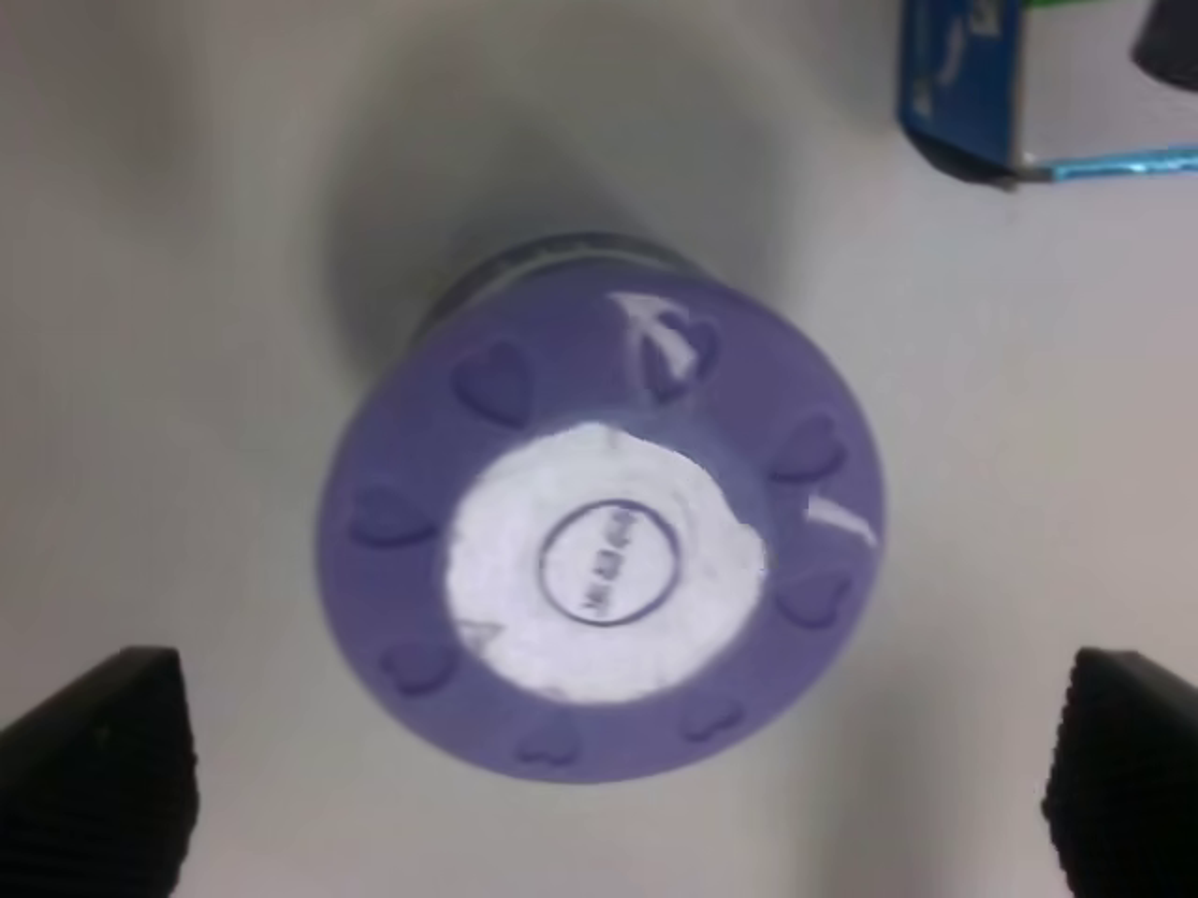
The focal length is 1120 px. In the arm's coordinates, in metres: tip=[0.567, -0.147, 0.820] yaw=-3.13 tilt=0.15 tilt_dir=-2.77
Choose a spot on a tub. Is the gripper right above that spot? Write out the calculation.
Tub: pixel (603, 564)
Where the gripper would land: (599, 617)
Gap right in the image ≈ 0.001 m
Gap up in the image ≈ 0.008 m
Image right, in the arm's axes = (cos(yaw), sin(yaw)) = (cos(-3.13), sin(-3.13)) = (-1.000, -0.012)
Image up, in the arm's axes = (-sin(yaw), cos(yaw)) = (0.012, -1.000)
Move = gap right · image right + gap up · image up = 0.001 · (-1.000, -0.012) + 0.008 · (0.012, -1.000) = (-0.001, -0.008) m
Goal = tip + move = (0.567, -0.147) + (-0.001, -0.008) = (0.566, -0.155) m
Distance to move = √((-0.001)² + (-0.008)²) = 0.008 m
Lined up (within 0.02 m)? 0.008 < 0.02, so yes
